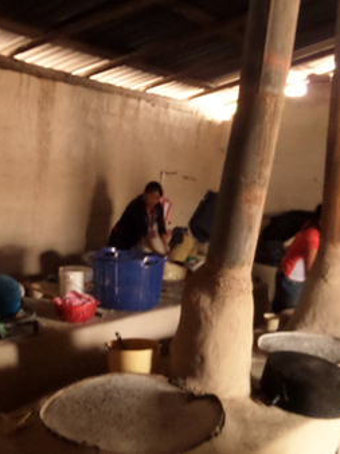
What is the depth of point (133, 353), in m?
2.43
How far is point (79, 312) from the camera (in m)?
3.05
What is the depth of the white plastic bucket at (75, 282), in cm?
334.0
